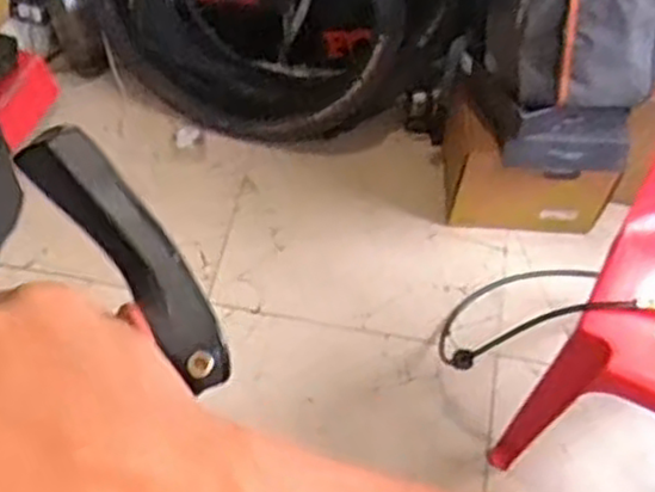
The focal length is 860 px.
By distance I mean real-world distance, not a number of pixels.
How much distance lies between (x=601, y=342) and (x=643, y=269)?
7.37 inches

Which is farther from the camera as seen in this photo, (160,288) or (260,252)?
(260,252)

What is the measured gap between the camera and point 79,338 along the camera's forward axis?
23.2cm

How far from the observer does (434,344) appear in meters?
1.738

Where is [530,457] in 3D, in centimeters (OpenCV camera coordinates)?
(39.2, 41.0, 163.2)

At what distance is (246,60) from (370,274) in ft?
2.091

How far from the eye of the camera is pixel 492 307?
5.912 feet

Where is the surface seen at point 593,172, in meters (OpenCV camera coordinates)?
(0.532, -0.143, 1.748)

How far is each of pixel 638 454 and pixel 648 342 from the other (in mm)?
376

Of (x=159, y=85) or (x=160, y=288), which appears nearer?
(x=160, y=288)

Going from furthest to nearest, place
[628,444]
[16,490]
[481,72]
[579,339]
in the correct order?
1. [481,72]
2. [628,444]
3. [579,339]
4. [16,490]

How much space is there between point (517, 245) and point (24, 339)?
1717mm

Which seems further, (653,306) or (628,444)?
(628,444)

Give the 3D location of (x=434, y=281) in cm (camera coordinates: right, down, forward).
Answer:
(23.3, 7.9, 186.8)

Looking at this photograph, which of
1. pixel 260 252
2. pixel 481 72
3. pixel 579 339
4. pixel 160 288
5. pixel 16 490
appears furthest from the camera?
pixel 260 252

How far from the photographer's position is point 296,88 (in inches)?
85.01

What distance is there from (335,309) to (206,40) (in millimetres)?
743

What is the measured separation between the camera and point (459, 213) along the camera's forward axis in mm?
1953

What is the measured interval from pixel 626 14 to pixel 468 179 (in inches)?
18.74

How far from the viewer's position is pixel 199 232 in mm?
1873

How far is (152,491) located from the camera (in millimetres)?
212

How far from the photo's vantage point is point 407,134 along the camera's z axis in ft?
6.734

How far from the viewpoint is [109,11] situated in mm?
2006
